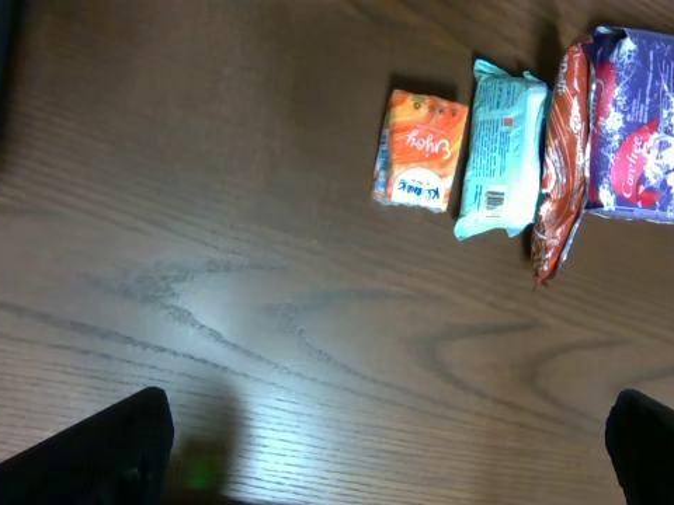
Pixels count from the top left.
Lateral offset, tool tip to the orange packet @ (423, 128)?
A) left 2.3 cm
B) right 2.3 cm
B
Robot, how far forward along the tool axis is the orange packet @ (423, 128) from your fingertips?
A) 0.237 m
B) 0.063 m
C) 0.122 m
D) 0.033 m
A
